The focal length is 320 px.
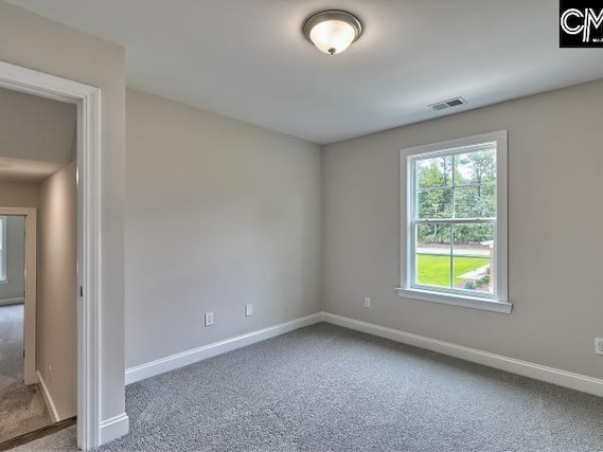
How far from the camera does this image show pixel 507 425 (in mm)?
2038

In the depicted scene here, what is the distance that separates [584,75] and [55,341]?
17.1ft

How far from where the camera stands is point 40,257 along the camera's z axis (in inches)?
160

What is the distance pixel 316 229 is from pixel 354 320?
1.28m

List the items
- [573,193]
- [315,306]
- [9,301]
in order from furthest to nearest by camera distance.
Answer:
[9,301]
[315,306]
[573,193]

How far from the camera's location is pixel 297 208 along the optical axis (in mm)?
4116

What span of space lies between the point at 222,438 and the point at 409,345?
2.24 meters

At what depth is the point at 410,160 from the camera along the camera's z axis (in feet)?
11.6

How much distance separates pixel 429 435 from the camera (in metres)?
1.96

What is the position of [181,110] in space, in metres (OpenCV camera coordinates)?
(-1.10, -1.07, 3.00)

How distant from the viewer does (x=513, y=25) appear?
1.78m

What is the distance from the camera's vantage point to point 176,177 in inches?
117

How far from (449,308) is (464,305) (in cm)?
16

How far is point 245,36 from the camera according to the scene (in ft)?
6.38

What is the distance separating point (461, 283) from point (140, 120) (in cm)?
335

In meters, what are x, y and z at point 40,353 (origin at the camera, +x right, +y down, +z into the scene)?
(-3.21, 1.57, 4.05)

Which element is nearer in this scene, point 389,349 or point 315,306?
point 389,349

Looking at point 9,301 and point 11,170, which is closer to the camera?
point 11,170

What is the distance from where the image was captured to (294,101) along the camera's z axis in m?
2.93

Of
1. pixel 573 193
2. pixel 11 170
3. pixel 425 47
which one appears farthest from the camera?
pixel 11 170

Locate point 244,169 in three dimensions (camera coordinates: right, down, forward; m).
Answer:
(-0.62, -0.61, 3.52)

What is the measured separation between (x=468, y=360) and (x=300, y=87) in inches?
116

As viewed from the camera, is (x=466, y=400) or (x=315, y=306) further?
(x=315, y=306)
